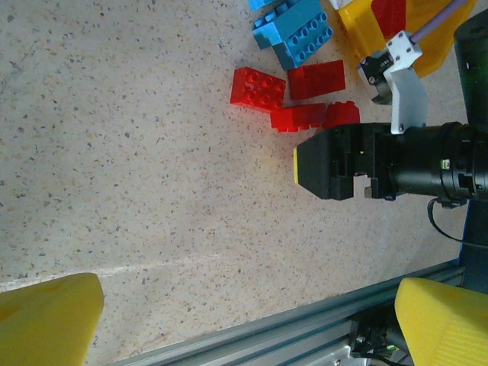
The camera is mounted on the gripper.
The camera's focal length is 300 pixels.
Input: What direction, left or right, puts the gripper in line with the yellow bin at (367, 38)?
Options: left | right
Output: right
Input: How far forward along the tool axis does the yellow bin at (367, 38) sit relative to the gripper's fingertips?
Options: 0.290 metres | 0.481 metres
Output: 0.290 metres
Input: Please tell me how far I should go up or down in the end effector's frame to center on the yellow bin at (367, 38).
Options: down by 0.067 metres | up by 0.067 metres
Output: up by 0.067 metres
